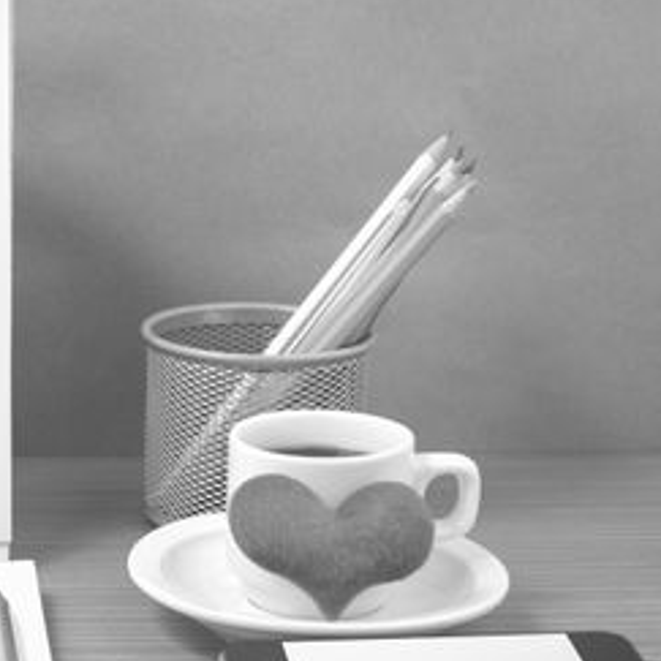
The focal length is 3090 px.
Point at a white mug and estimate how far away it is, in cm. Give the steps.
Location: (335, 482)
Opposite edges: (227, 501), (471, 461)
Apparent size = √((471 - 227)² + (501 - 461)²) = 247 px
True size ≈ 7.9 cm
Depth = focal length × true size / apparent size = 3090 × 7.9 / 247 = 98.8 cm
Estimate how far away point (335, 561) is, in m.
0.945
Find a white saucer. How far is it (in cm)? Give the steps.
Location: (235, 616)
Opposite edges: (131, 575), (501, 599)
Apparent size = √((501 - 131)² + (599 - 575)²) = 371 px
True size ≈ 11.9 cm
Depth = focal length × true size / apparent size = 3090 × 11.9 / 371 = 99.1 cm
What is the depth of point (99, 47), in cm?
112.8
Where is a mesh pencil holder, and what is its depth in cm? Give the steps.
Location: (224, 393)
Opposite edges: (145, 463), (365, 338)
Apparent size = √((365 - 145)² + (463 - 338)²) = 253 px
True size ≈ 8.6 cm
Depth = focal length × true size / apparent size = 3090 × 8.6 / 253 = 105.0 cm
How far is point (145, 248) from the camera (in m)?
1.151
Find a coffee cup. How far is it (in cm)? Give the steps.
Location: (335, 510)
Opposite edges: (229, 520), (480, 493)
Apparent size = √((480 - 229)² + (520 - 493)²) = 252 px
True size ≈ 7.8 cm
Depth = focal length × true size / apparent size = 3090 × 7.8 / 252 = 95.6 cm
